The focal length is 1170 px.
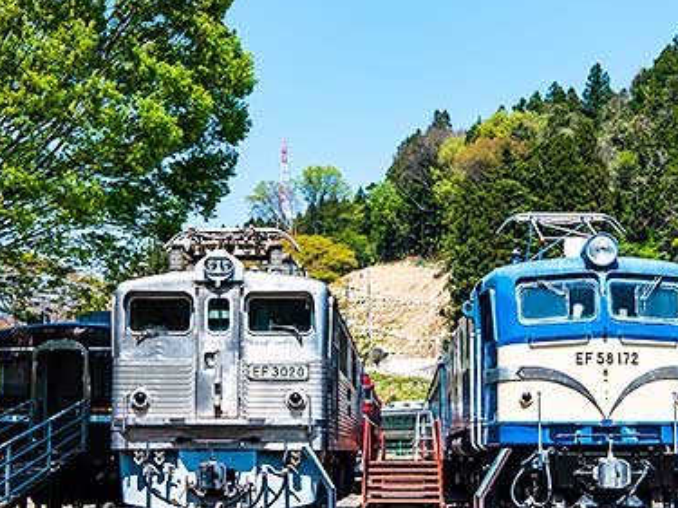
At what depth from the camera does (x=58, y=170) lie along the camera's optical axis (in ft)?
53.2

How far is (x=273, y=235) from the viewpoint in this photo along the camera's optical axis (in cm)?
1939

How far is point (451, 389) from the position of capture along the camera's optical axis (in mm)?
23020

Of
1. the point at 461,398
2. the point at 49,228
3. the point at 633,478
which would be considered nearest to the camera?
the point at 633,478

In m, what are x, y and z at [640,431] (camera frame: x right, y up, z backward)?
(3.65, -2.14, -13.98)

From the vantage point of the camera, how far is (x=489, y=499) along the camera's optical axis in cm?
1923

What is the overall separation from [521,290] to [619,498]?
2.79 metres

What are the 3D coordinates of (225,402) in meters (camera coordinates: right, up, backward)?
(-1.52, -1.98, -15.56)

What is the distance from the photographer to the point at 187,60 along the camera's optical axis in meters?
17.8

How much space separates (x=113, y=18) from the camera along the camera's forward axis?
17.0m

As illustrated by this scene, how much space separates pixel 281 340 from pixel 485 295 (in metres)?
2.83

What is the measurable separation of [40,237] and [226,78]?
3.81 meters

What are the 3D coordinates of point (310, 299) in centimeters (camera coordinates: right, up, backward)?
(-40, -62, -1606)

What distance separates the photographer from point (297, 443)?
1543 cm

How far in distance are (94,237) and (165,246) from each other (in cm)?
140

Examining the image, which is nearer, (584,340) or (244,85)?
(584,340)

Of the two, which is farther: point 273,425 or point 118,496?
point 118,496

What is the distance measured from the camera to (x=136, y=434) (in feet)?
50.7

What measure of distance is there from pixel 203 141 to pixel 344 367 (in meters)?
4.41

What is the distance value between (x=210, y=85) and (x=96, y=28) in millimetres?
2143

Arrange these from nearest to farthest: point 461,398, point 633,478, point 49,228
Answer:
1. point 633,478
2. point 49,228
3. point 461,398

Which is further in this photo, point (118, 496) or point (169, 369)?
point (118, 496)

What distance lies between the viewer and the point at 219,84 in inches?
717
